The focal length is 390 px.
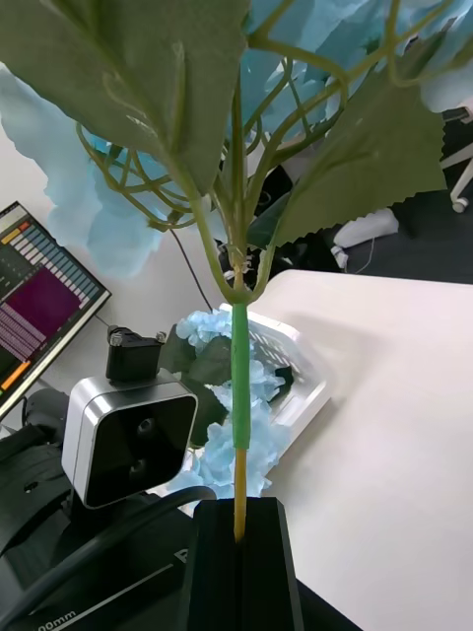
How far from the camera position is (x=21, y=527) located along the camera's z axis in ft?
0.52

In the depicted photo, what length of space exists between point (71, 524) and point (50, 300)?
1916 millimetres

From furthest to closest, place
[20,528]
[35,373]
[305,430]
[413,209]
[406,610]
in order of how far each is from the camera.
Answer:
1. [413,209]
2. [35,373]
3. [305,430]
4. [406,610]
5. [20,528]

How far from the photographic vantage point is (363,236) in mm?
2239

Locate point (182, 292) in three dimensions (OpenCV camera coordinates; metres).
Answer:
(-0.294, -0.148, 2.340)

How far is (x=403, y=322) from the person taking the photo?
570 millimetres

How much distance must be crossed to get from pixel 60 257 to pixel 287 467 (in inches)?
70.04

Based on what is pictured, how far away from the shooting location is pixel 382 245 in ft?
6.99

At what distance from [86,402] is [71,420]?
0.01m

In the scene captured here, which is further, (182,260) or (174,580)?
(182,260)

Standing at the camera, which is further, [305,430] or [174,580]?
[305,430]

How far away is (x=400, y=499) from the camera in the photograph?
0.40 meters

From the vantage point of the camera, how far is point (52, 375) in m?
2.04

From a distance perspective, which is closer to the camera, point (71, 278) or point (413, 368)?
point (413, 368)

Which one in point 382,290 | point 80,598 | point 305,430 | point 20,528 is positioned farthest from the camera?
point 382,290

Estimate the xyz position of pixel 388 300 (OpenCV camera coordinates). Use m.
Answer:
(0.255, -0.027, 0.627)

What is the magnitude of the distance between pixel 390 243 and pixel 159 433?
2.19 meters

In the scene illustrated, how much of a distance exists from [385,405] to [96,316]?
6.164 ft

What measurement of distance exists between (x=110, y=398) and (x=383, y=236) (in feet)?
7.53

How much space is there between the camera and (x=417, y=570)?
34.5cm

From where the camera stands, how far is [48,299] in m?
1.88

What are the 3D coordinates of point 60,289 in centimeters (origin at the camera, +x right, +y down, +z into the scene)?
(-85.2, -13.7, 192.4)

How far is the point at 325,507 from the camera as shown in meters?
0.45
